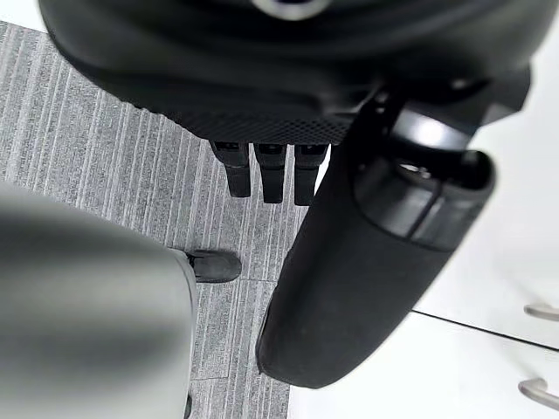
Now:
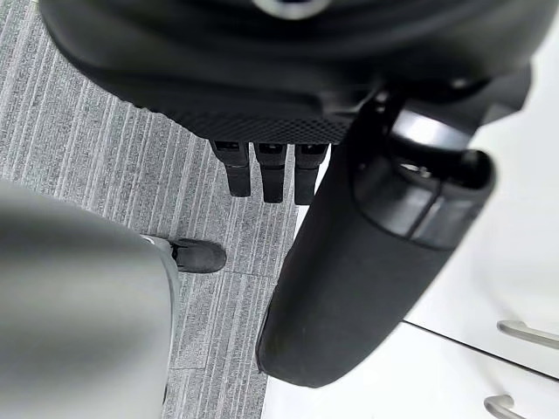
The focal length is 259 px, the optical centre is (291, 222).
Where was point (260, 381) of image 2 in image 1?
[283, 387]
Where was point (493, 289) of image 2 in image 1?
[514, 274]
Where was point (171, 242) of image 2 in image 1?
[187, 253]
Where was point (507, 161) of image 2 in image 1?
[516, 148]
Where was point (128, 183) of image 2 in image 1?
[143, 200]
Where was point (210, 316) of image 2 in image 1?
[230, 324]
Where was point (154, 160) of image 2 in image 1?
[166, 175]
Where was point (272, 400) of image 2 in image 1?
[296, 406]
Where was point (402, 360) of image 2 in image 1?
[428, 353]
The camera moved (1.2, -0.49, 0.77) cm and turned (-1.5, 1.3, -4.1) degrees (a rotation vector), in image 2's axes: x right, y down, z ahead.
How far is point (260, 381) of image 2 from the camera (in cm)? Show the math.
Same point in image 1: (283, 387)
Lens distortion: small
Corrected for the turn = (283, 387) rotated by (1.5, -1.3, 4.1) degrees = (266, 377)
Disparity in x = 266 - 260 = 6 px, too small to triangulate
Depth by eye ≈ 59.3 cm
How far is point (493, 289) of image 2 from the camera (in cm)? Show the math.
Same point in image 1: (514, 274)
Lens distortion: small
Corrected for the turn = (514, 274) rotated by (1.5, -1.3, 4.1) degrees = (499, 281)
Disparity in y = 281 - 289 = -8 px, too small to triangulate
Depth by eye ≈ 22.8 cm
